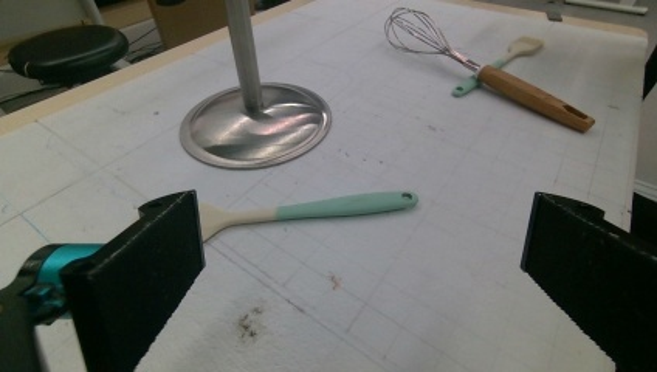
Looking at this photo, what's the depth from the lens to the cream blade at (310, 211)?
245 mm.

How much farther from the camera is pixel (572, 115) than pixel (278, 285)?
108 mm.

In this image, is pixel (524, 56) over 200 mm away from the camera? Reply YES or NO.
YES.

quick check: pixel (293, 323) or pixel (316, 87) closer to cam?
Pixel (293, 323).

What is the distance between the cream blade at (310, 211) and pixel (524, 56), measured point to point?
377 mm.

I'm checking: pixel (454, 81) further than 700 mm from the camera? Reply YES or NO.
NO.

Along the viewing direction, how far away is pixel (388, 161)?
291 mm.

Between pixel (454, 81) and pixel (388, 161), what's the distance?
170 mm.

